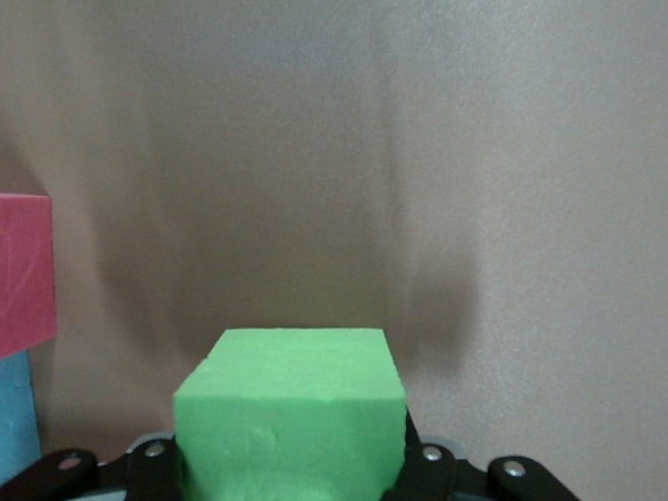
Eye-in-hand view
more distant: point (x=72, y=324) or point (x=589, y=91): Point (x=72, y=324)
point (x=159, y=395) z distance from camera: 18 cm
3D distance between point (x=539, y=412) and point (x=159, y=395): 15 cm
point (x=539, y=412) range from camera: 16 cm
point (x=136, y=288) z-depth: 18 cm
